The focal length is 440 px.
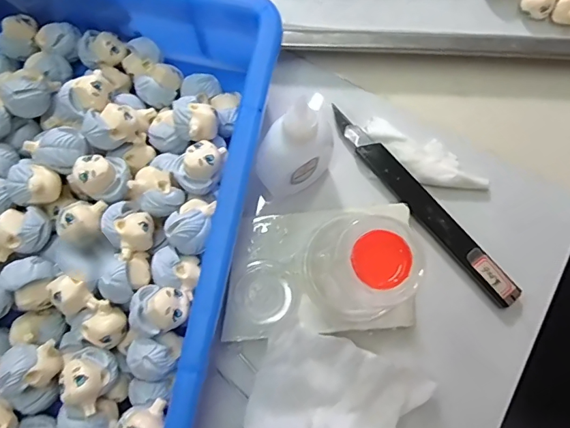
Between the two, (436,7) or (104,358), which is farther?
(436,7)

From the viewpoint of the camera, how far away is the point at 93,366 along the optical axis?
8.02 inches

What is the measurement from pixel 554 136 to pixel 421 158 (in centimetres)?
9.2

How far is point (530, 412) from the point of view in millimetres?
402

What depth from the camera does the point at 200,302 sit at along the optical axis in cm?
19.8

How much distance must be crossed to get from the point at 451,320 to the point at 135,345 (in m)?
0.17

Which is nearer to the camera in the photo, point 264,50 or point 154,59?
point 264,50

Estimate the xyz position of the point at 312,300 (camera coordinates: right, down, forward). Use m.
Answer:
(0.015, 0.048, 0.247)

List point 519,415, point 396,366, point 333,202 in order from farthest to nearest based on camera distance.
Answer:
point 519,415
point 333,202
point 396,366

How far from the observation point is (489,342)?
256 millimetres

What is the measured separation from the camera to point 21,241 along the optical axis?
0.21 meters

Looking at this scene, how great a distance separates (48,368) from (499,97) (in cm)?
30.3

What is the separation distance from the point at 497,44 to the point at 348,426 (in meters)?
0.24

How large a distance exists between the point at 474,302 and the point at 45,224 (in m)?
0.24

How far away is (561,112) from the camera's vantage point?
0.935 feet

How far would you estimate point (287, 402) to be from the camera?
24.0cm

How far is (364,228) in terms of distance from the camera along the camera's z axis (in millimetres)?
253

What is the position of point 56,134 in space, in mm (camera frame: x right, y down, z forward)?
(-116, -41, 215)

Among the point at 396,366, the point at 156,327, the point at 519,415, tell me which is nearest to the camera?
the point at 156,327

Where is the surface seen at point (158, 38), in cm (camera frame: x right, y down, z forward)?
(-7.7, -10.6, 25.7)

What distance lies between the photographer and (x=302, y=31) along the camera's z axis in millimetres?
265

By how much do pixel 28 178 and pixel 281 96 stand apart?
0.500 ft
